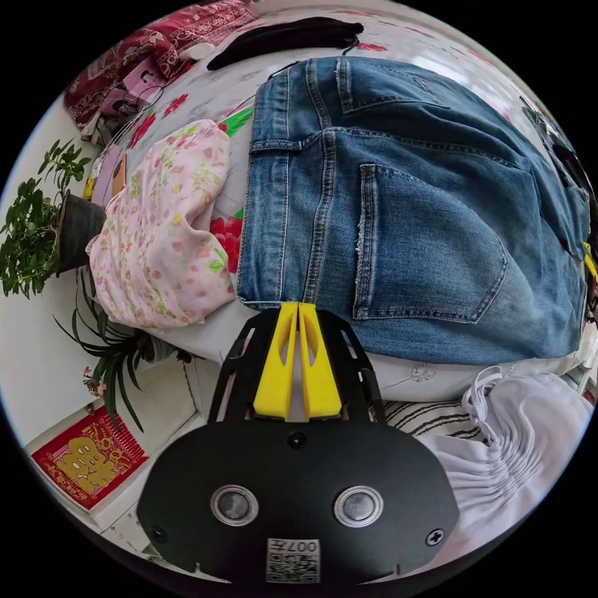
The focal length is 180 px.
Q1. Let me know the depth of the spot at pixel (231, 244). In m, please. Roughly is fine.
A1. 0.24

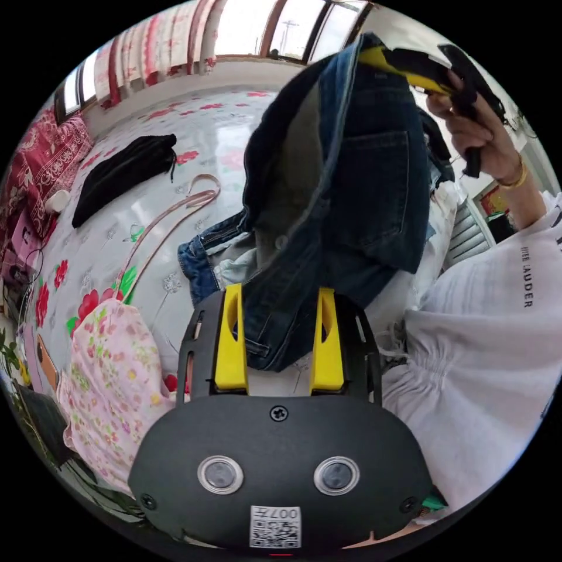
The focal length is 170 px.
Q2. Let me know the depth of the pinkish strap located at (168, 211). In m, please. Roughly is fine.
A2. 0.32

